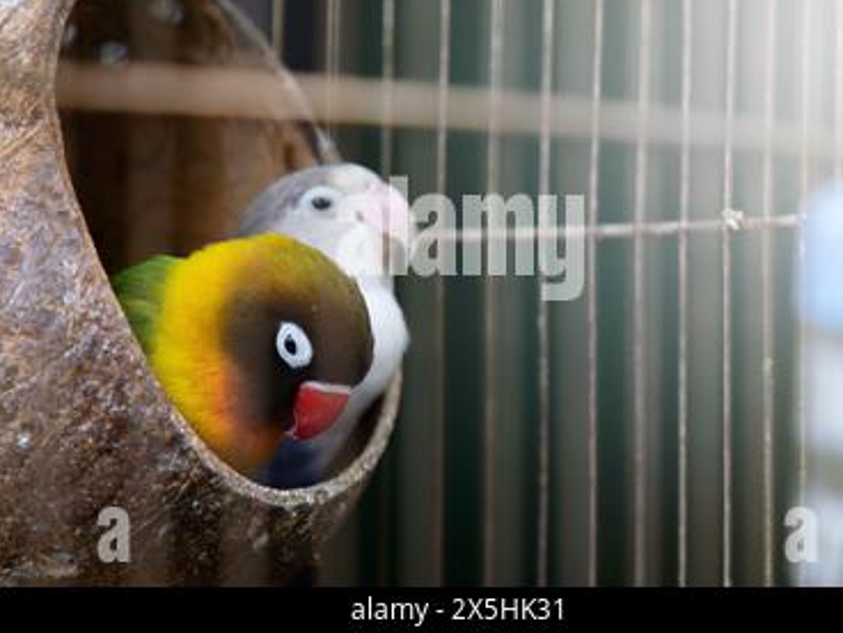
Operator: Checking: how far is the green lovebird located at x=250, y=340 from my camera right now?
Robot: About 35.7 centimeters from the camera.
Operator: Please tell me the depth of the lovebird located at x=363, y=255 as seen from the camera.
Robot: Roughly 41.2 centimeters from the viewpoint.
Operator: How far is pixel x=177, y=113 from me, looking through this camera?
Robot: Somewhere near 42.5 centimeters.
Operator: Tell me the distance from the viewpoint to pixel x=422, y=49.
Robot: That's 52.1 centimeters.
